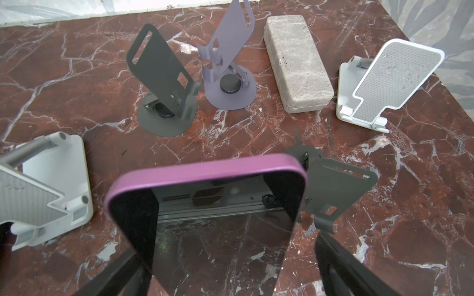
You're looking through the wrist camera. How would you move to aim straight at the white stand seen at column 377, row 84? right 18.2 centimeters and up 5.9 centimeters
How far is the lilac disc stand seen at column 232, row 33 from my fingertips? 19.0 centimeters
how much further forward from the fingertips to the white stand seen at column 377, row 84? 16.1 centimeters
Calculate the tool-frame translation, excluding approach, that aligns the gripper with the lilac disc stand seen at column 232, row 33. left 0.3 centimeters and up 11.0 centimeters
